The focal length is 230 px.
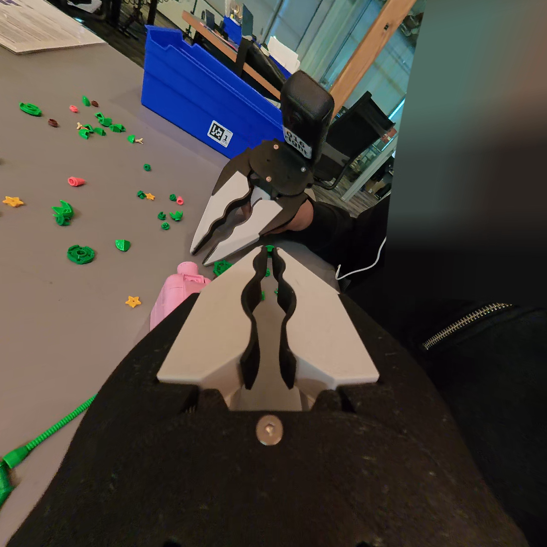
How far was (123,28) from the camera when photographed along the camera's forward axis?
8.807 feet

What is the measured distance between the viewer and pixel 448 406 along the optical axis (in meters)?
0.19

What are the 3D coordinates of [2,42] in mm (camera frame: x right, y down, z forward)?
(-332, -283, 281)

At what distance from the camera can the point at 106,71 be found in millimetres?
400

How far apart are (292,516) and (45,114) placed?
393 millimetres

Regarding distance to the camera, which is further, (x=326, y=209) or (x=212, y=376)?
(x=326, y=209)

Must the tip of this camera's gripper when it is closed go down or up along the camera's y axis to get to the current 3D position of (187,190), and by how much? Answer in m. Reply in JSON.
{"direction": "up", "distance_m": 0.099}

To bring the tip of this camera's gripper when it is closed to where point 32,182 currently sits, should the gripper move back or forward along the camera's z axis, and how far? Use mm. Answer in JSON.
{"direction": "forward", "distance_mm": 41}

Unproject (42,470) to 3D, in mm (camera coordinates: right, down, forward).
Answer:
(-108, 92, 107)

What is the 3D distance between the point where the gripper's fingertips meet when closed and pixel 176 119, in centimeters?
40.8

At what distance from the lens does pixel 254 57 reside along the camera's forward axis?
1294mm

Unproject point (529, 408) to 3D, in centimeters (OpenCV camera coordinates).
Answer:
(17.1, 9.0, 15.4)

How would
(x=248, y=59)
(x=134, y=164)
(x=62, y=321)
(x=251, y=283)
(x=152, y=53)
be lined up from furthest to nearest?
1. (x=248, y=59)
2. (x=152, y=53)
3. (x=134, y=164)
4. (x=62, y=321)
5. (x=251, y=283)

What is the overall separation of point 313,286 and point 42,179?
0.841 ft

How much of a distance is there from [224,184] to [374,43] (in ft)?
9.41

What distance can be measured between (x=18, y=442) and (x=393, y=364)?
16.9 centimetres

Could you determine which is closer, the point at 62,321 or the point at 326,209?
the point at 62,321

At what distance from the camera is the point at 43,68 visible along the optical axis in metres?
0.30

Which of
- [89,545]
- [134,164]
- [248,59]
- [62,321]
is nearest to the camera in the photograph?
[89,545]

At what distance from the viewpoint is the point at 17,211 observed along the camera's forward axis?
17.2 cm

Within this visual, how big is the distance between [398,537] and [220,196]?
250 millimetres

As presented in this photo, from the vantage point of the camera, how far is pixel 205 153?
0.42m

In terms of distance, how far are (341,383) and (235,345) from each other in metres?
0.03

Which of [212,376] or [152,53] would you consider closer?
[212,376]

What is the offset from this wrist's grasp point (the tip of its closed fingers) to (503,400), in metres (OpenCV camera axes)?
(0.164, 0.105, 0.011)

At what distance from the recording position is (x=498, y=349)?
175 millimetres

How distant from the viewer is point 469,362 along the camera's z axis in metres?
0.19
